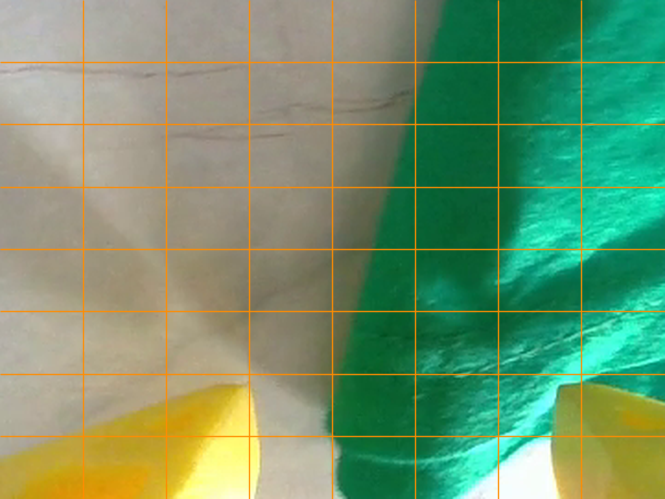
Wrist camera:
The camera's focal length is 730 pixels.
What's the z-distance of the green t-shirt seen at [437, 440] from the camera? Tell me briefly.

10cm.

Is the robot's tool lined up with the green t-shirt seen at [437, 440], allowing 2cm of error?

Yes

